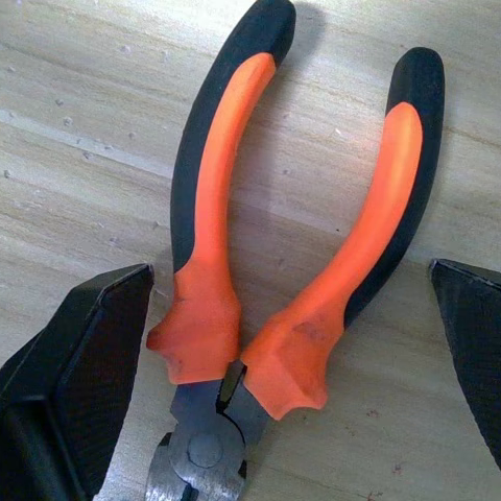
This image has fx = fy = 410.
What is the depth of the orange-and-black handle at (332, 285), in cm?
9.7
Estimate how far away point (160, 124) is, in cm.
10.9
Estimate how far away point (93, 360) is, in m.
0.07
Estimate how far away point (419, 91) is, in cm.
9.7
